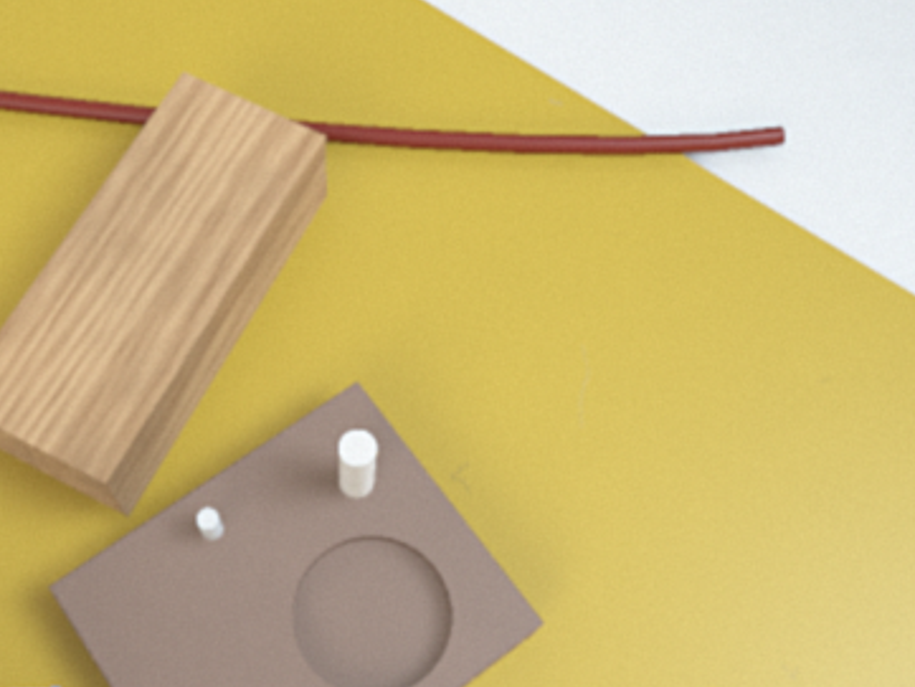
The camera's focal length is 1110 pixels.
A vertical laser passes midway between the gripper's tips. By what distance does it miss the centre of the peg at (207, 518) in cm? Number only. 6.7
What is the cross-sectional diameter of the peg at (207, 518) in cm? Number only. 0.5
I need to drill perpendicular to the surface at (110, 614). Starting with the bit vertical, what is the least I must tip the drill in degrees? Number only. 0
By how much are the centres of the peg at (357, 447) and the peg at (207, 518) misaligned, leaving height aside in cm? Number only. 3.8
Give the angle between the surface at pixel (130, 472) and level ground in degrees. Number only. 90
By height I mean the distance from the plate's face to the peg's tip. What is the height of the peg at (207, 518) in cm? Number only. 1.0
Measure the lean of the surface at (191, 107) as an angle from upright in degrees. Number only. 90
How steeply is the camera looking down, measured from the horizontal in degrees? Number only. 66
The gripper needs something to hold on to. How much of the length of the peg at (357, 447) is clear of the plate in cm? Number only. 2.7
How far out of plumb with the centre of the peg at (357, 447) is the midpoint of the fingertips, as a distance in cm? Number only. 6.8
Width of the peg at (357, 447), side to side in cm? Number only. 0.9
